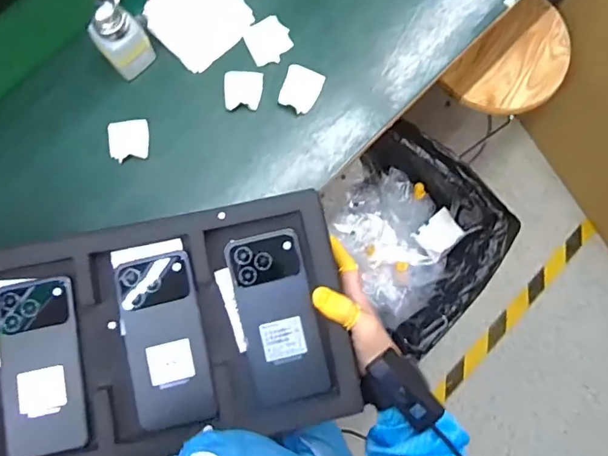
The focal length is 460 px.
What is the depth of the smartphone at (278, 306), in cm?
46.5
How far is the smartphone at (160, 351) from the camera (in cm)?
46.1
